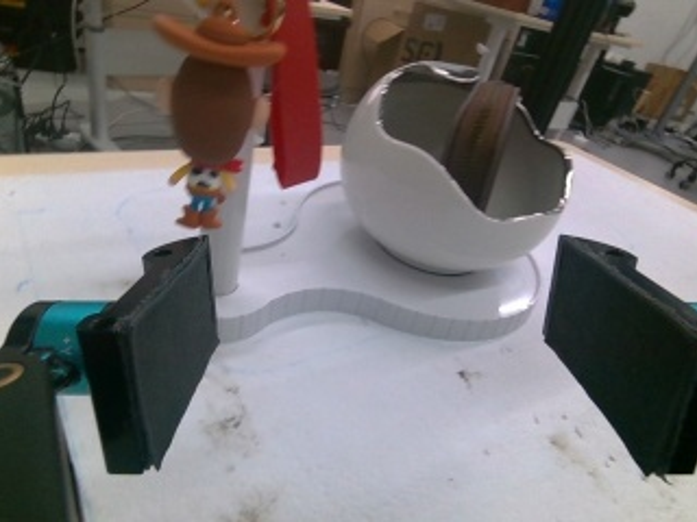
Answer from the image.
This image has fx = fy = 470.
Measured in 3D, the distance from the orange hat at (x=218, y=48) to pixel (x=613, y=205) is 0.515 metres.
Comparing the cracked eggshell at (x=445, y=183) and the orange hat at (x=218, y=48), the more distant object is the cracked eggshell.
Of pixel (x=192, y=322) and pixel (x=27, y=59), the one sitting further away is pixel (x=27, y=59).
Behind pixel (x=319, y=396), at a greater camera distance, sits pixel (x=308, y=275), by 0.050 metres.
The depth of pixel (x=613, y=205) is 0.530 metres.
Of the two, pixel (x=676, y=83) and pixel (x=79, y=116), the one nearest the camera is pixel (x=79, y=116).
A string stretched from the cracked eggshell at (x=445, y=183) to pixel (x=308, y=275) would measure 0.086 metres.
